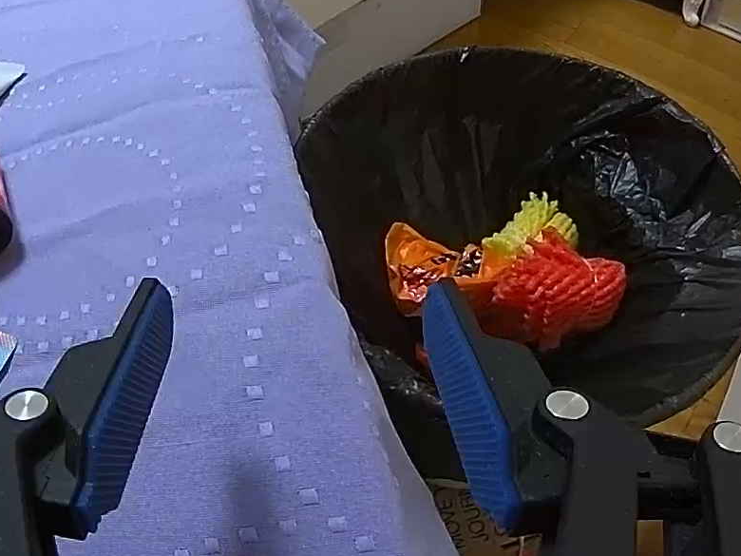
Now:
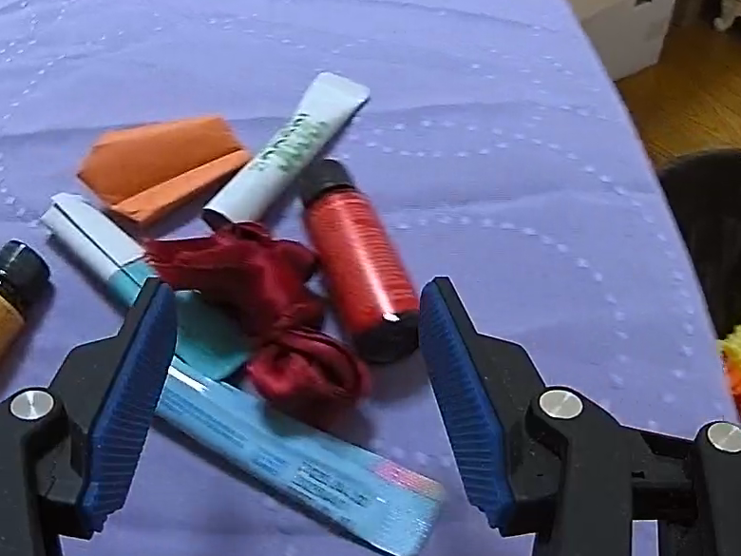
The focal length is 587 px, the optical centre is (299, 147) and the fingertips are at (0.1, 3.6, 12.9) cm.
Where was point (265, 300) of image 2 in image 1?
out of view
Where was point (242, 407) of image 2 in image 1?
out of view
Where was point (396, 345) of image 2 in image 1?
out of view
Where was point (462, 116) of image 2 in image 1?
[92, 67]
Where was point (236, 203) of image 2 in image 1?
out of view
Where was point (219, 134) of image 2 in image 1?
out of view
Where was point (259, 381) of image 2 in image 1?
out of view
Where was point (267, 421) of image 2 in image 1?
out of view
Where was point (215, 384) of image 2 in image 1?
out of view
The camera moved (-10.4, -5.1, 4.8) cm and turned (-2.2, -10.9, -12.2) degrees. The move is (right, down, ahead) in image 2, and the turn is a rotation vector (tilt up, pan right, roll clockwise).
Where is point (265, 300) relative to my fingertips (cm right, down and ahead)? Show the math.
Match in image 1: out of view, so can't triangulate
Depth ≈ 15.3 cm
Right of the camera = (x − centre x) × depth / focal length = (265 − 299) × 15.3 / 587 = -0.9 cm
Down from the camera = (y − centre y) × depth / focal length = (300 − 147) × 15.3 / 587 = 4.0 cm
From the fingertips = (right, down, depth) − fingertips = (-0.9, 4.0, 15.3) − (0.1, 3.6, 12.9) = (-1.0, 0.4, 2.4) cm
Between the fingers? no
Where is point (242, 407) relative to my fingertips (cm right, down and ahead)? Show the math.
Match in image 1: out of view, so can't triangulate
Depth ≈ 14.3 cm
Right of the camera ≈ -1.5 cm
Down from the camera ≈ 6.8 cm
From the fingertips = (right, down, depth) − fingertips = (-1.5, 6.8, 14.3) − (0.1, 3.6, 12.9) = (-1.6, 3.2, 1.4) cm
Between the fingers? no
